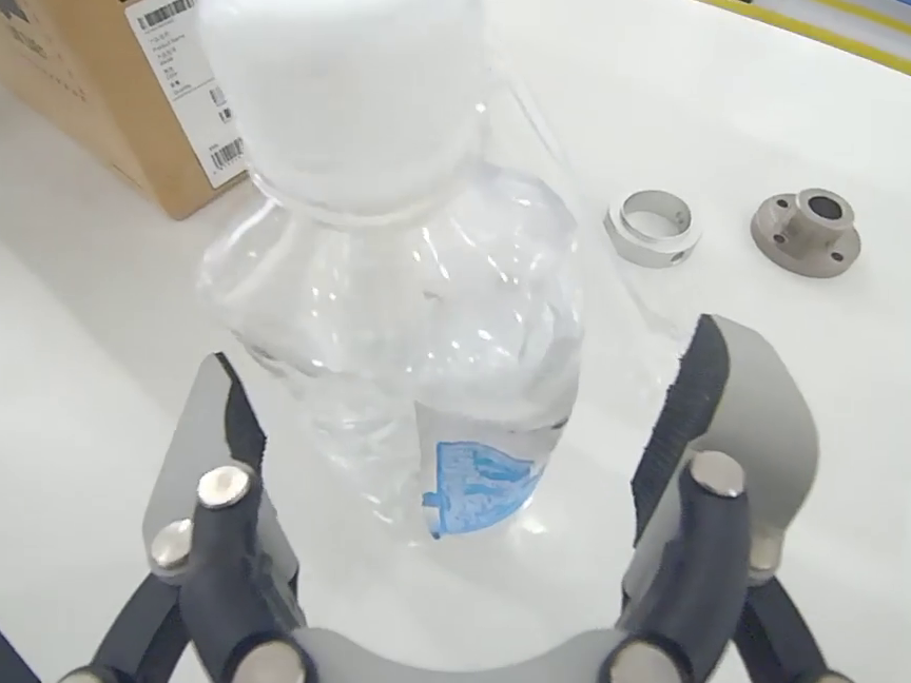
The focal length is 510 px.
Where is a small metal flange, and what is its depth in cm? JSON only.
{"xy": [808, 232], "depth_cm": 25.2}
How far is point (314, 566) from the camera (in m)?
0.18
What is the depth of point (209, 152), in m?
0.26
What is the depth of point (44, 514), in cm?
19.3
